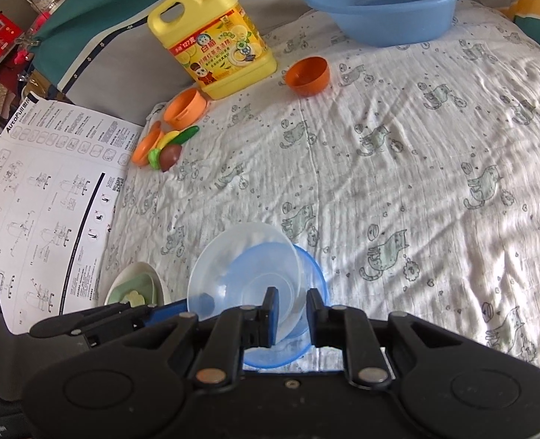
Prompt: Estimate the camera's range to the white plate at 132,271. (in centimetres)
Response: 37.3 cm.

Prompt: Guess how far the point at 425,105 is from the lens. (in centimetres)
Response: 26.2 cm.

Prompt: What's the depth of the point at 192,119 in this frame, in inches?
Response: 19.4 in.

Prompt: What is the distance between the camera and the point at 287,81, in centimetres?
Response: 35.5 cm.

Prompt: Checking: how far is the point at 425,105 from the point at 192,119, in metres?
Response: 0.402 m.

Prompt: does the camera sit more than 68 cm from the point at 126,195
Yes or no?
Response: No.

